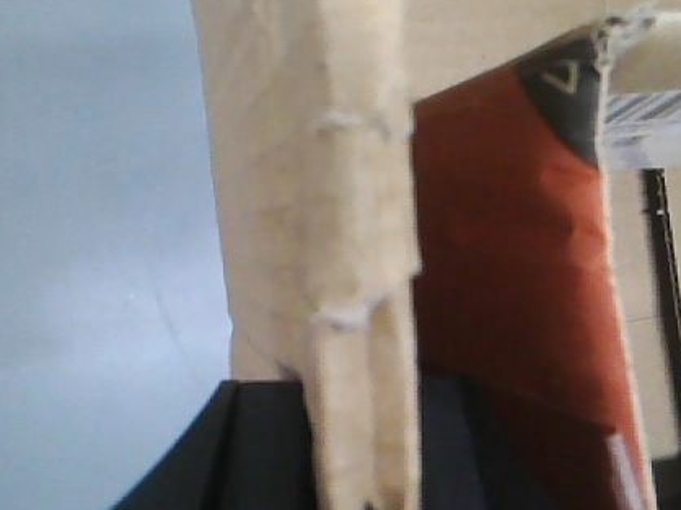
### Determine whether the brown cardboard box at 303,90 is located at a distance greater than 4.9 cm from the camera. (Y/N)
Y.

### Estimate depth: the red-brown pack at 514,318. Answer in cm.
13.6

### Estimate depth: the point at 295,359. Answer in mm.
105

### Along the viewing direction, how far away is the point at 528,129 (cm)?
13.0

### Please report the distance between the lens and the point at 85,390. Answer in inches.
43.9

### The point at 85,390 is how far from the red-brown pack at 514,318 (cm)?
106.3

